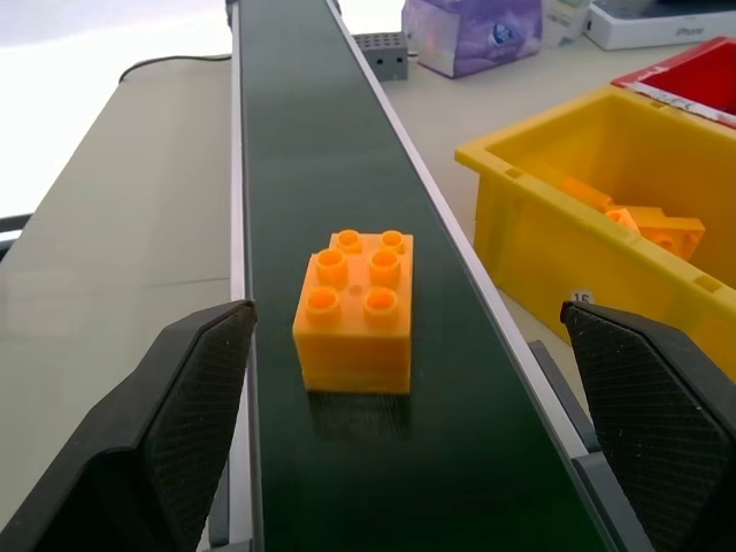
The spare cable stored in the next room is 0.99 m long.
(1) Which is further off, point (171,276) or the yellow-orange block near (355,308)? Tell me briefly.
Solution: Point (171,276) sits farther back.
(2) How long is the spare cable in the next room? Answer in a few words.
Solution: 0.99 m.
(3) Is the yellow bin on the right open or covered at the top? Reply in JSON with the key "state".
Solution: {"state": "open"}
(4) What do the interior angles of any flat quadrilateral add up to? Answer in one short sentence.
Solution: They add up to 360 degrees.
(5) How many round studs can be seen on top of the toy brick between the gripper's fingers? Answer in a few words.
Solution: Six studs.
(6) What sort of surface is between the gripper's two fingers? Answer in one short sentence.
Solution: It is a dark green conveyor belt with pale metal edges.
